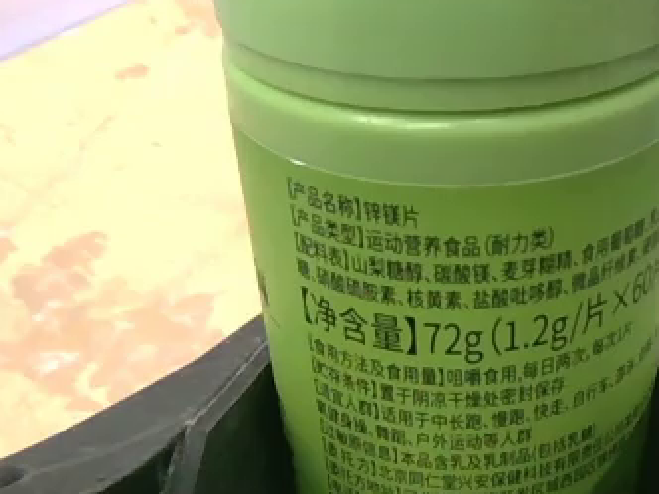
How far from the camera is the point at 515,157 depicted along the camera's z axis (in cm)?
7.2

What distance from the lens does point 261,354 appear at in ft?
0.377

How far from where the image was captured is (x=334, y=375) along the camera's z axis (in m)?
0.091

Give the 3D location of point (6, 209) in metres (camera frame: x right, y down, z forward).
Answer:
(-0.195, -0.026, 0.588)

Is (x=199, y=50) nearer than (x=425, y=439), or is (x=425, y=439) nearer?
(x=425, y=439)

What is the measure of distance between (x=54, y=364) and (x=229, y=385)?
0.439 metres

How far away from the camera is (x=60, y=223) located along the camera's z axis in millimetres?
581

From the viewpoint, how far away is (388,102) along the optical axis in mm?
71

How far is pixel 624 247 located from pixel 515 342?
1.4 centimetres

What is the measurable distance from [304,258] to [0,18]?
2.156 feet

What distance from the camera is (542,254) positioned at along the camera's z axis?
7.7 centimetres

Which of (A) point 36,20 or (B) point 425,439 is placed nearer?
(B) point 425,439

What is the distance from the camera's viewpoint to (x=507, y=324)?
8.1 cm

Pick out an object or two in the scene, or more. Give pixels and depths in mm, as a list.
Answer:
- green bottle (463, 262): 78 mm

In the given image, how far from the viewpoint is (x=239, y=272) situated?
21.73 inches

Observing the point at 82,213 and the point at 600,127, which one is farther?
the point at 82,213

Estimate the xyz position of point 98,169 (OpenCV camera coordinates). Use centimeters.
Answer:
(-14.7, -5.3, 60.6)
